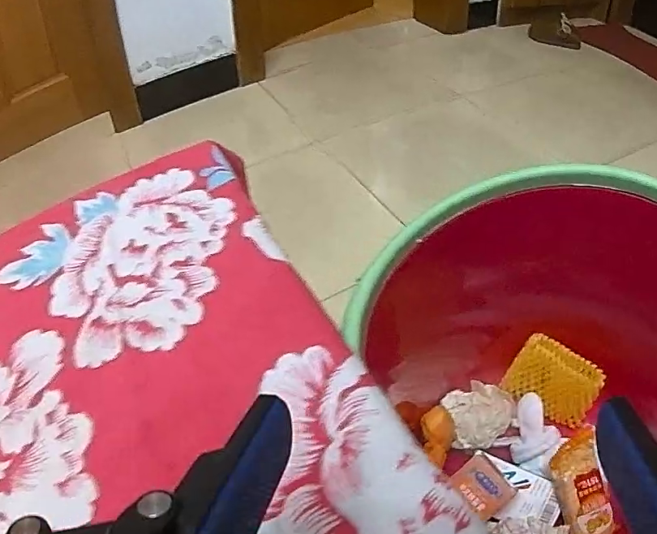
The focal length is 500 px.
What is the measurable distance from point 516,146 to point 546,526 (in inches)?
43.79

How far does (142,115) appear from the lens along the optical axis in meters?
1.489

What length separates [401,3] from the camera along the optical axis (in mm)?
2163

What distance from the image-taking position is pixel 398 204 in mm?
1109

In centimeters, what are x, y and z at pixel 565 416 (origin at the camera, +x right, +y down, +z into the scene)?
(20.7, 13.6, 39.4)

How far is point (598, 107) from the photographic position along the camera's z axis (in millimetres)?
1390

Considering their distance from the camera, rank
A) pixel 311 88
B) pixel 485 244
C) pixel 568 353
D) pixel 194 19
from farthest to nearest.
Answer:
pixel 311 88
pixel 194 19
pixel 568 353
pixel 485 244

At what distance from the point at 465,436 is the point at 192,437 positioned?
280mm

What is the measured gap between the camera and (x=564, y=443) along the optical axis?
0.346 m

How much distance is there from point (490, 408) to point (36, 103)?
168.7 centimetres

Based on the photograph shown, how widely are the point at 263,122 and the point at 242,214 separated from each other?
1.222 metres

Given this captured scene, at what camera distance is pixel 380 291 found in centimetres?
26.5

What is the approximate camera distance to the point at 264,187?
47.04 inches

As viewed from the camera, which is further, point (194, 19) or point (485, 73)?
point (485, 73)

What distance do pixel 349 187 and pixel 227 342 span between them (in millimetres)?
989

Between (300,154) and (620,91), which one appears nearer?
(300,154)

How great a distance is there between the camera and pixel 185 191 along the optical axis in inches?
11.21

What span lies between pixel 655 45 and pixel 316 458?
2.543 m

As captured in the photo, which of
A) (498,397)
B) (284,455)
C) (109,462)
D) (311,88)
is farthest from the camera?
(311,88)

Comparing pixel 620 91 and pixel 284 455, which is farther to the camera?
pixel 620 91

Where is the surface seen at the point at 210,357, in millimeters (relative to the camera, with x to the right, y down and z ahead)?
(-50, 37, 203)

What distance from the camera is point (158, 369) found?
0.201 m

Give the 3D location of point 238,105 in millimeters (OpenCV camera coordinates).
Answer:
(-300, -501, 1505)
